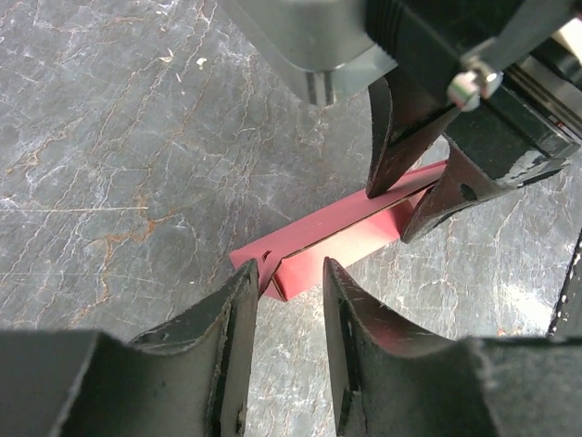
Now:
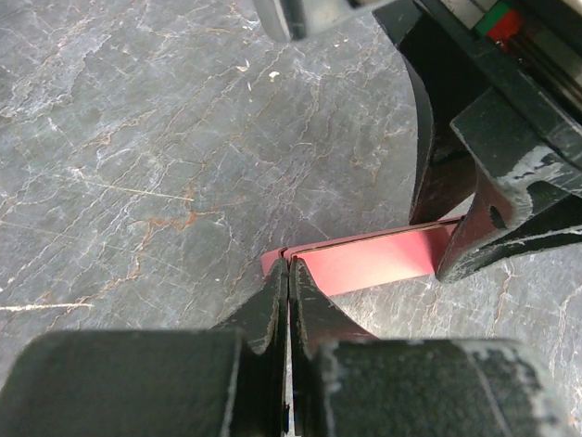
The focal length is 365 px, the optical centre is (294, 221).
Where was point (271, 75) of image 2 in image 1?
[198, 62]
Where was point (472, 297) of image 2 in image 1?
[425, 246]
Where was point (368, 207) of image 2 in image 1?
[320, 182]
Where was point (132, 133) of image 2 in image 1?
[61, 147]
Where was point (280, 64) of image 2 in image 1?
[205, 49]
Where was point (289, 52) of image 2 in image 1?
[212, 35]
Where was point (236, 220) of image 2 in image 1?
[197, 219]
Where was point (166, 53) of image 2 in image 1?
[77, 51]
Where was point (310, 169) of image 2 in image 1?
[259, 154]
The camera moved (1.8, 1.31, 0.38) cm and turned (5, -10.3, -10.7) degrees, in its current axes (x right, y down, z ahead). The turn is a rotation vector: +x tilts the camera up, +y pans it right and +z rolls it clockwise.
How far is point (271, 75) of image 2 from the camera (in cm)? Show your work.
Same point in image 1: (198, 62)
Lens distortion: small
Corrected for the turn = (198, 62) rotated by (-5, 10.3, 10.7) degrees = (294, 94)
Disparity in x = 294 - 271 = 23 px
Pixels from centre = 294 - 294 = 0 px
Depth = (focal length * move right - pixels from centre * move ahead) / disparity = (365 * 1.8 - 0 * 0.38) / 23 = (657 - 0) / 23 = 657 / 23 = 28.6 cm
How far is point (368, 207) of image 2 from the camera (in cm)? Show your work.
Same point in image 1: (320, 182)
Lens distortion: small
Corrected for the turn = (320, 182) rotated by (-5, 10.3, 10.7) degrees = (391, 225)
Disparity in x = 391 - 368 = 23 px
Pixels from centre = 391 - 294 = 97 px
Depth = (focal length * move right - pixels from centre * move ahead) / disparity = (365 * 1.8 - 97 * 0.38) / 23 = (657 - 36.86) / 23 = 620.14 / 23 = 27.0 cm
